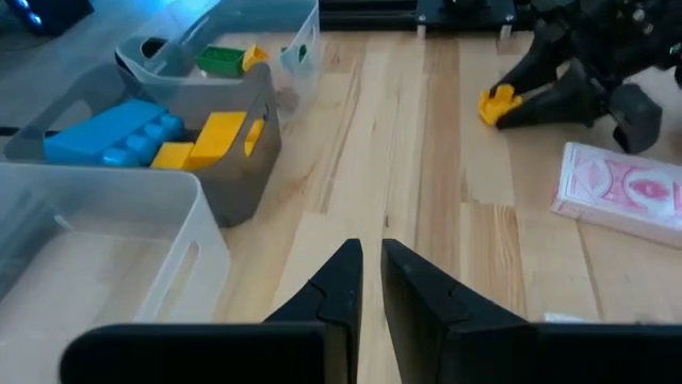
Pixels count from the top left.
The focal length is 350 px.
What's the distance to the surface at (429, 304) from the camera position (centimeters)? About 6 centimeters
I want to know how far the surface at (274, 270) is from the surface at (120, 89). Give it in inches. About 10 inches
